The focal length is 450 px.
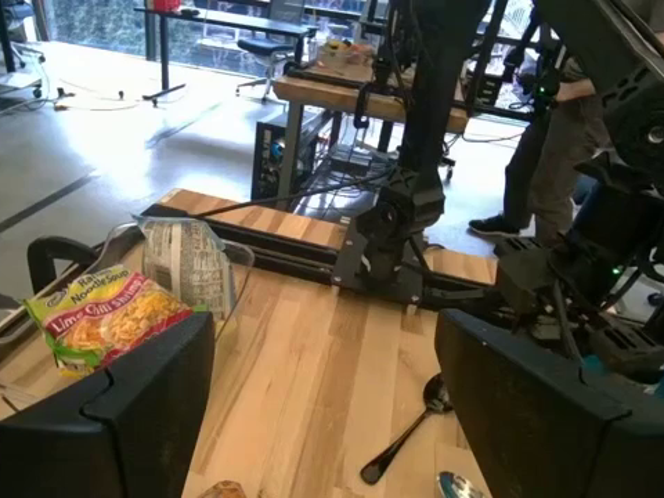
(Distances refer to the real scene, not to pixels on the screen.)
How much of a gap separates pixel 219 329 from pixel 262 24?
14.709 feet

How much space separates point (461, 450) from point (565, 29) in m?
0.395

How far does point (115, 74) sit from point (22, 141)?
6.083 ft

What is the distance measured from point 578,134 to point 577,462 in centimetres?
209.4

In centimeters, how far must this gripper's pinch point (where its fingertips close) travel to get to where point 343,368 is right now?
42.2

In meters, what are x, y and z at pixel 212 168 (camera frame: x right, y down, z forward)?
(-0.854, -0.574, 3.123)

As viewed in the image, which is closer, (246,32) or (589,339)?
(589,339)

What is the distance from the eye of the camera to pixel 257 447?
408mm

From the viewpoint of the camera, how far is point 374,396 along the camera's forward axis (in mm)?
488

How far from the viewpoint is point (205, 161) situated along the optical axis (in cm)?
320.5

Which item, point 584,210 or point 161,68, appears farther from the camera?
point 161,68

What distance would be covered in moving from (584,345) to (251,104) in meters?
4.650

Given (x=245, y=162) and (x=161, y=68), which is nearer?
(x=245, y=162)

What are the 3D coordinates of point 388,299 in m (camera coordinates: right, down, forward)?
(0.075, 0.069, 0.623)

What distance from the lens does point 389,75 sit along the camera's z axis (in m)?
1.975

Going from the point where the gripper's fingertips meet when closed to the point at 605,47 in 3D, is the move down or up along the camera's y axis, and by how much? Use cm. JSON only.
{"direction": "up", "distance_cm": 18.4}

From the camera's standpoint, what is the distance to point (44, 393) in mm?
411

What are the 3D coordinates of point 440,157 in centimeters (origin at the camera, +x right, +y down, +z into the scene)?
(13.2, -11.4, 56.9)

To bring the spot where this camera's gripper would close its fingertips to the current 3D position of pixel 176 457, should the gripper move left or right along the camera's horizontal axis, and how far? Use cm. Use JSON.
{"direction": "left", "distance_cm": 2.8}

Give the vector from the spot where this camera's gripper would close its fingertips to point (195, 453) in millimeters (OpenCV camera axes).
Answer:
(-123, 164, 282)

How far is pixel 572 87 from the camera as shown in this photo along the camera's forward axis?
1.745 meters

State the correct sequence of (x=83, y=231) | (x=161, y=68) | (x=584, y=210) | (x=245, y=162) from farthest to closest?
1. (x=161, y=68)
2. (x=245, y=162)
3. (x=83, y=231)
4. (x=584, y=210)

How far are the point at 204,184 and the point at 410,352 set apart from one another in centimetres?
254.4

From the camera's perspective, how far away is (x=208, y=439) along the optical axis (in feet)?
1.333

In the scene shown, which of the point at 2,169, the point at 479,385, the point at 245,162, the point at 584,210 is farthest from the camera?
the point at 245,162

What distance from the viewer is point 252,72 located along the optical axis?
193.28 inches

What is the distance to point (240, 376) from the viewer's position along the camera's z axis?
0.477m
